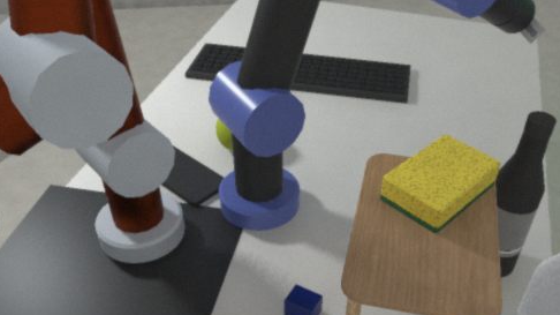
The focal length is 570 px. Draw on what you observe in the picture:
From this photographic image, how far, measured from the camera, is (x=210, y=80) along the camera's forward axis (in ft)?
3.719

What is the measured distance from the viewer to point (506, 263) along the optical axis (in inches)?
28.18

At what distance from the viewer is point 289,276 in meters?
0.739

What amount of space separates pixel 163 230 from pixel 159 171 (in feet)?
0.318

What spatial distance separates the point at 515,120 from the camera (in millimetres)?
1025

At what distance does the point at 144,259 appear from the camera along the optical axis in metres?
0.752

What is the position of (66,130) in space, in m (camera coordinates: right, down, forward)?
(-0.175, -0.021, 0.480)

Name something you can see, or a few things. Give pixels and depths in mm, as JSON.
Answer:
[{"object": "bottle", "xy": [521, 188], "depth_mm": 645}, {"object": "block", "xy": [303, 305], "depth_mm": 663}, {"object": "keyboard", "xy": [319, 74], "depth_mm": 1124}]

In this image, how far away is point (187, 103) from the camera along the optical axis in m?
1.073

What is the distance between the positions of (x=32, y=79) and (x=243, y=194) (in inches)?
15.53

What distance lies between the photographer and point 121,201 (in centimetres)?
72.1

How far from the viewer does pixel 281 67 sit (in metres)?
0.689

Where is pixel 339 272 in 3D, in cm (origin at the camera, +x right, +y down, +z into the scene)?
(7.9, 15.3, 74.3)
